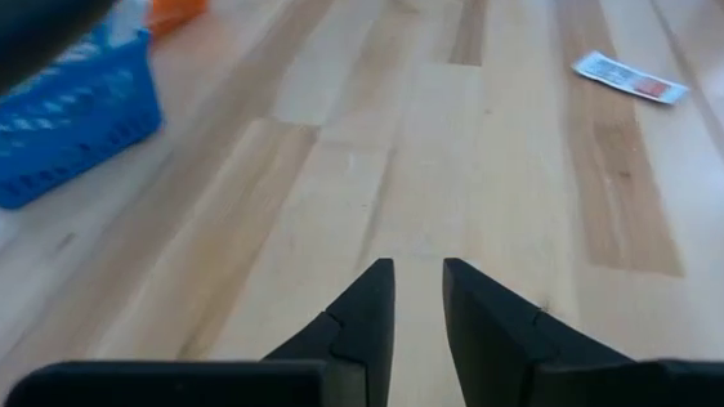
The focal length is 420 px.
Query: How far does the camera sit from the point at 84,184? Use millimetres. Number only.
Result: 234
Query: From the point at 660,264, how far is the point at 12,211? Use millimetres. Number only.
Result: 315
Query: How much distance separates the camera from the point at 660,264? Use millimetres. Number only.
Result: 172
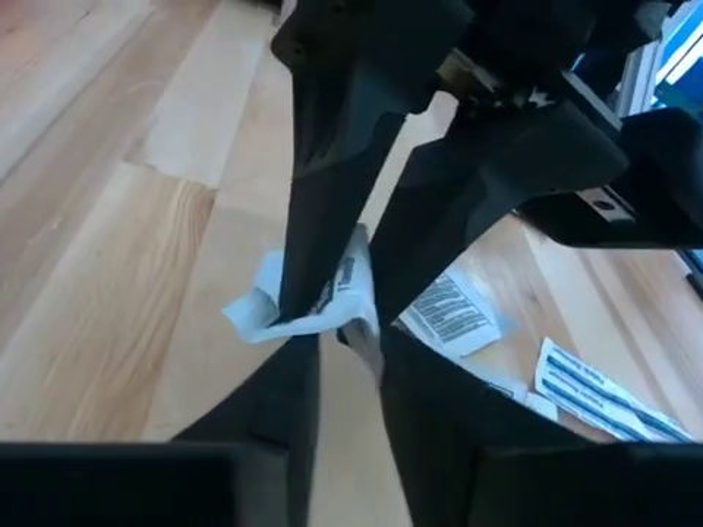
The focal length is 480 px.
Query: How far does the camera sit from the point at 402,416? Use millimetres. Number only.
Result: 88
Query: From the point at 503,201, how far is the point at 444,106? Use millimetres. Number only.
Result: 322
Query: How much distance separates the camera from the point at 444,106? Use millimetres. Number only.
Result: 422
